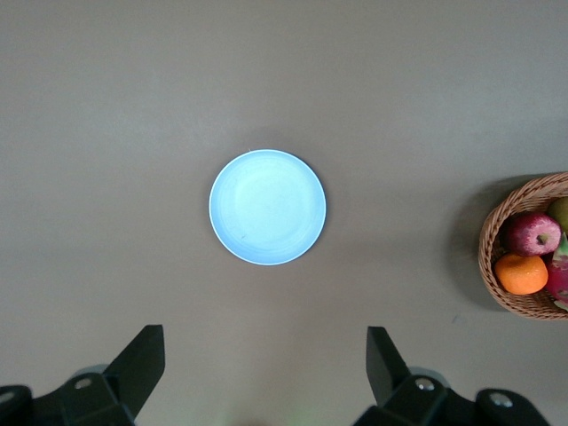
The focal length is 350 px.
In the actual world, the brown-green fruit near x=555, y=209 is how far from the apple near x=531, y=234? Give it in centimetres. 9.6
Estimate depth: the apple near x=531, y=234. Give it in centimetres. 52.1
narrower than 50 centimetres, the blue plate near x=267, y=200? Yes.
